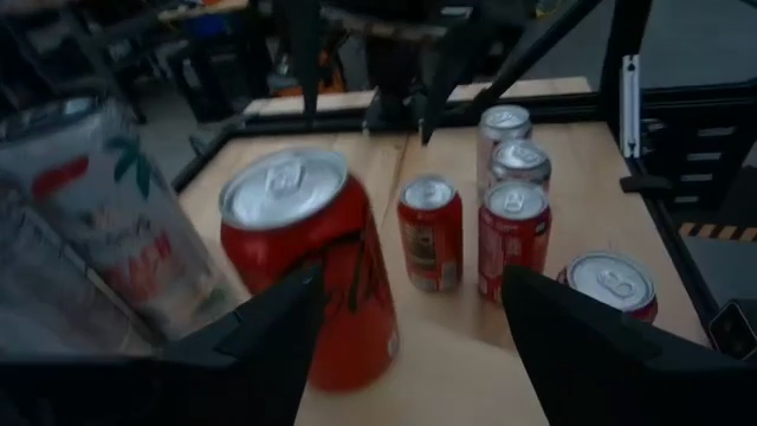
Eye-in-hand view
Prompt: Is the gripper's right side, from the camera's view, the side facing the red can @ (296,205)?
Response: no

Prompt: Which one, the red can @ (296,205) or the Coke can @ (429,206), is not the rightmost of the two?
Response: the red can

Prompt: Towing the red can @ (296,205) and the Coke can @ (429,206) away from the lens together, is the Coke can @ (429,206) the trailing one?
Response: no

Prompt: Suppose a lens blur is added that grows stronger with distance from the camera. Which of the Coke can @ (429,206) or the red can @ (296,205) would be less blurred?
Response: the red can

